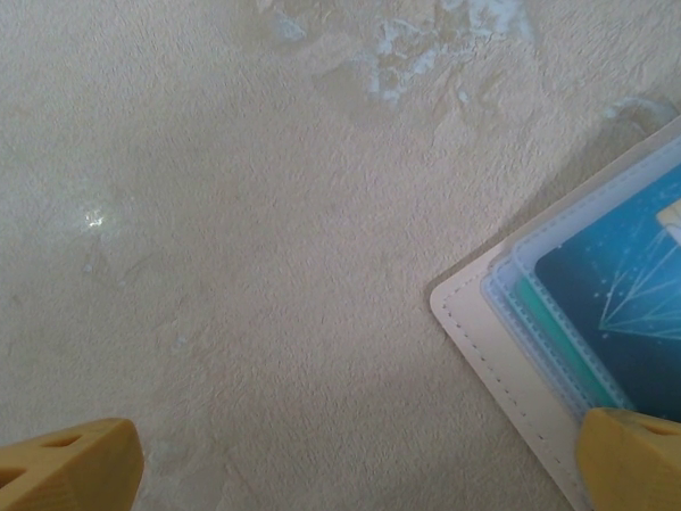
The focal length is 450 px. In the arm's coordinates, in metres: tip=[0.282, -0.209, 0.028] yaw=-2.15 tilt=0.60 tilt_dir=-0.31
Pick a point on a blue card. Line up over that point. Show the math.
Blue card: at (634, 279)
Going straight down, the gripper lands at: (364, 419)
Error right in the picture ≈ 0.058 m
Error up in the picture ≈ 0.032 m
Picture right, in the arm's axes = (cos(yaw), sin(yaw)) = (cos(-2.15), sin(-2.15)) = (-0.547, -0.837)
Picture up, in the arm's axes = (-sin(yaw), cos(yaw)) = (0.837, -0.547)
Move = error right · picture right + error up · picture up = 0.058 · (-0.547, -0.837) + 0.032 · (0.837, -0.547) = (-0.005, -0.066) m
Target = tip + move = (0.282, -0.209) + (-0.005, -0.066) = (0.277, -0.275) m
Distance to move = √((-0.005)² + (-0.066)²) = 0.066 m
Lined up before the move (within 0.02 m)? 0.066 ≥ 0.02, so no
